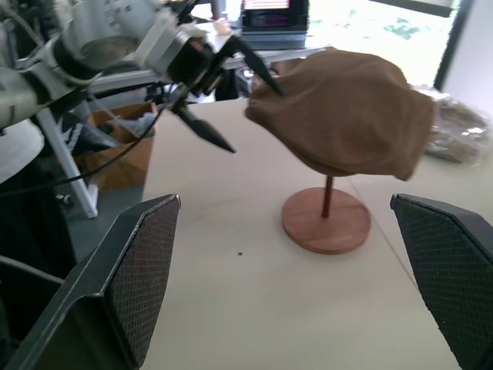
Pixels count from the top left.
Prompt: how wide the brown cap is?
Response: 0.183 m

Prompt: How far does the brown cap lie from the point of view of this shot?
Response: 0.329 m

